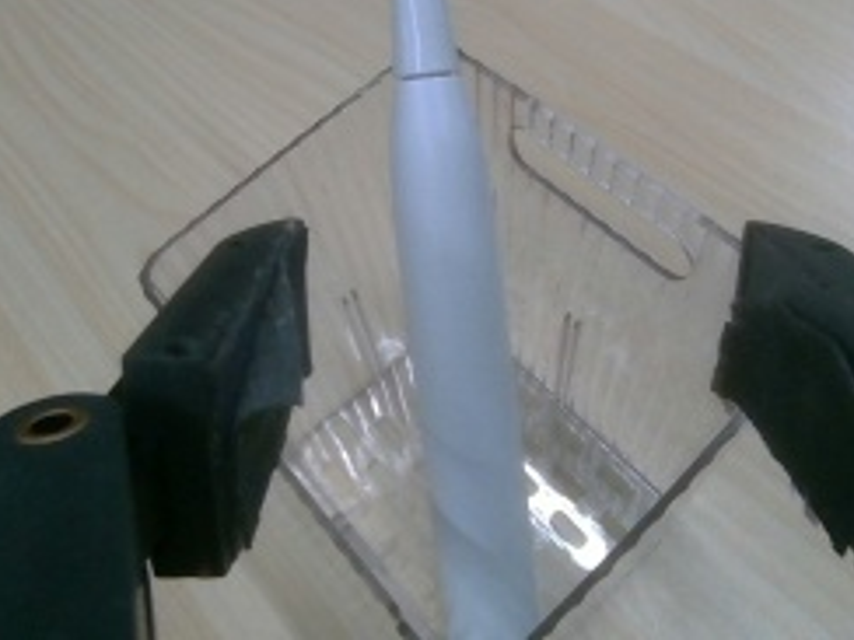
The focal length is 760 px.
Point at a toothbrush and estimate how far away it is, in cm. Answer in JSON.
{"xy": [442, 190], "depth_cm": 17.0}
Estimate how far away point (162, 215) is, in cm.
31.3
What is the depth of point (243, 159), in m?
0.329
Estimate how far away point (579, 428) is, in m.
0.245
